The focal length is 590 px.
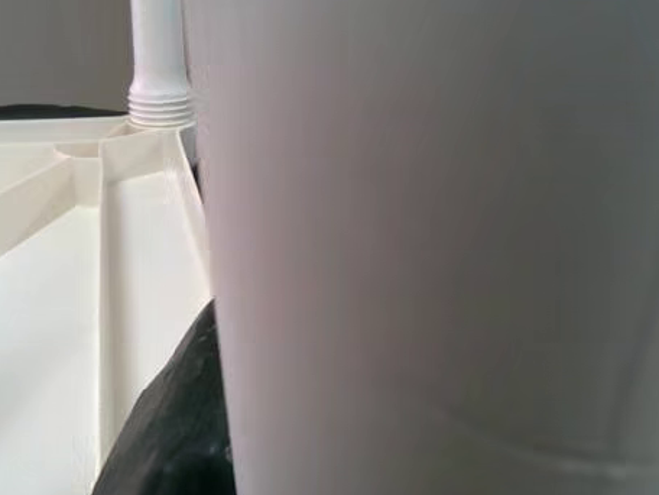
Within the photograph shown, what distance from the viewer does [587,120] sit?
0.04 m

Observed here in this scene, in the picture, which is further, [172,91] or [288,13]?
[172,91]

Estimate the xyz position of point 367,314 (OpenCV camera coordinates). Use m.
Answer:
(0.004, 0.006, 0.056)

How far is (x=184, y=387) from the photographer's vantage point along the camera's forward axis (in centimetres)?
6.7

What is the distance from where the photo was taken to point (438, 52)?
0.04 m

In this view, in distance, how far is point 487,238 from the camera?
5.0 centimetres

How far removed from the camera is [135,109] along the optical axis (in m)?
0.39

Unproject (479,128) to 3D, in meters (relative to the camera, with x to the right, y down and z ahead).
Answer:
(0.012, -0.010, 0.046)

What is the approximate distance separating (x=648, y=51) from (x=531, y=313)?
0.02 metres

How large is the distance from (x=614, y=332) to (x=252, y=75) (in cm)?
4.1

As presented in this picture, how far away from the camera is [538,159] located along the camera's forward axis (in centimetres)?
4.7

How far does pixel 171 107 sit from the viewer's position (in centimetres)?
39.4

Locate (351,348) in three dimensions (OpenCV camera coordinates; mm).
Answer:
(2, 10, 57)

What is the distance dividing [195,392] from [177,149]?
354mm

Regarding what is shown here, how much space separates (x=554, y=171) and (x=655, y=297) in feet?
0.05

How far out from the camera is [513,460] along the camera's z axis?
0.193 feet

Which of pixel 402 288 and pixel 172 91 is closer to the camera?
pixel 402 288

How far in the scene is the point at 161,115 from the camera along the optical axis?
15.19 inches

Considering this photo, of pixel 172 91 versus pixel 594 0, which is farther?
pixel 172 91

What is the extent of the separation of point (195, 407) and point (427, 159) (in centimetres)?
3.7
